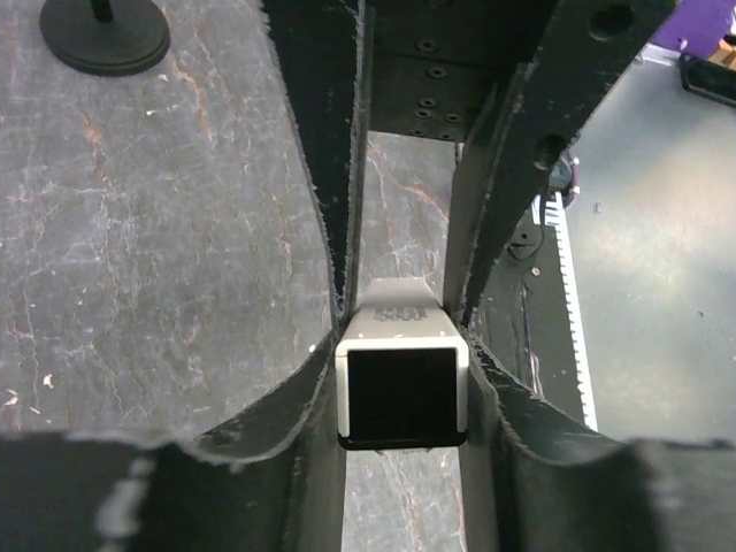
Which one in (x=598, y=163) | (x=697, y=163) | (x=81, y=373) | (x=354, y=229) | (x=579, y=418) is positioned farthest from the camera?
(x=697, y=163)

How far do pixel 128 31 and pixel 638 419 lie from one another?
0.660 metres

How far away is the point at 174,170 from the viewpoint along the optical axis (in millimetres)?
494

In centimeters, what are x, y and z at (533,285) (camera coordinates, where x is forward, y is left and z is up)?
(52.2, -17.9, -1.0)

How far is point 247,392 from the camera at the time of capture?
0.428 m

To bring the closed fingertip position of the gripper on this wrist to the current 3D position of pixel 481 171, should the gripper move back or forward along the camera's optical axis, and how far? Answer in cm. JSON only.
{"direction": "back", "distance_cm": 2.2}

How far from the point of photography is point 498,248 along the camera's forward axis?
13.3 cm

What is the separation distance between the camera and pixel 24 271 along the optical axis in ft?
1.415

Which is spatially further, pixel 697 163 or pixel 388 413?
pixel 697 163

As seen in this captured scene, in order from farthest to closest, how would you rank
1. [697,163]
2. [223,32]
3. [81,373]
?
[697,163] > [223,32] > [81,373]

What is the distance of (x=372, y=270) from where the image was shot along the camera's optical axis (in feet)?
1.624

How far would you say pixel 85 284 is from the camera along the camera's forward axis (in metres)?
0.437

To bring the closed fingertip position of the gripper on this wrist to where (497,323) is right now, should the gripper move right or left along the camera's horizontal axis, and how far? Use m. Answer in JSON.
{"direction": "right", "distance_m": 0.122}

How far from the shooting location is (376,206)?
52.5cm

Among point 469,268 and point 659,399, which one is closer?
point 469,268

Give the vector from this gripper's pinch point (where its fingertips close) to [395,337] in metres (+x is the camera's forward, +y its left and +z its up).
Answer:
(-0.038, 0.005, 0.006)

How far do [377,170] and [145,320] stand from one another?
0.894 feet

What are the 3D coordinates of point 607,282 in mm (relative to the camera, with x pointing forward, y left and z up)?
(547, -276, -7)

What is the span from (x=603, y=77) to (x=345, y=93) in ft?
0.175

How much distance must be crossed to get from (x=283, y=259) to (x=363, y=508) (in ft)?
0.766

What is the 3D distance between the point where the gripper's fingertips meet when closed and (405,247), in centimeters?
36.9

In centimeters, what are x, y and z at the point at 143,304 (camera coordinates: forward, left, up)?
(44.0, 19.0, -2.4)

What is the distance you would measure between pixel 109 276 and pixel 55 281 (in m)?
0.040

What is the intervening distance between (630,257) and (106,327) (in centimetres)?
55.3

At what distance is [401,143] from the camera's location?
22.24 inches

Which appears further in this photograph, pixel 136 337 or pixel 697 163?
pixel 697 163

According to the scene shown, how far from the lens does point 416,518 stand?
1.362 feet
